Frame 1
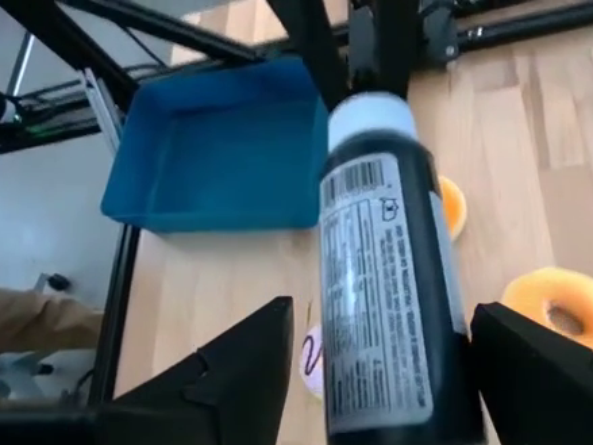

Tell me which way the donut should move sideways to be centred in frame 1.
left
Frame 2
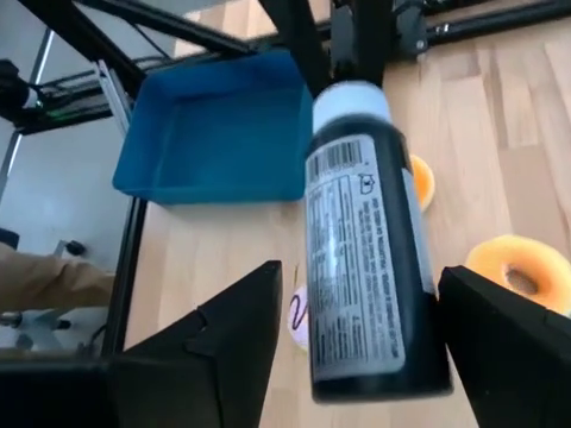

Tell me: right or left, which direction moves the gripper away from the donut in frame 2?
left
